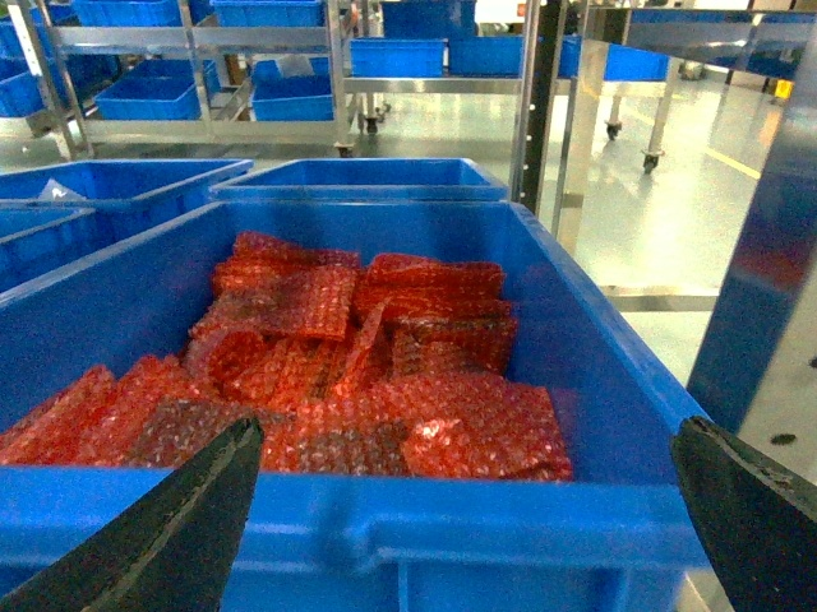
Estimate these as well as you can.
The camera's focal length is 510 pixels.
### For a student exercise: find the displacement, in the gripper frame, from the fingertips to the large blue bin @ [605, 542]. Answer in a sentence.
My fingers reach the large blue bin @ [605, 542] once I move 4.2 cm to the right, 5.3 cm down and 1.5 cm forward.

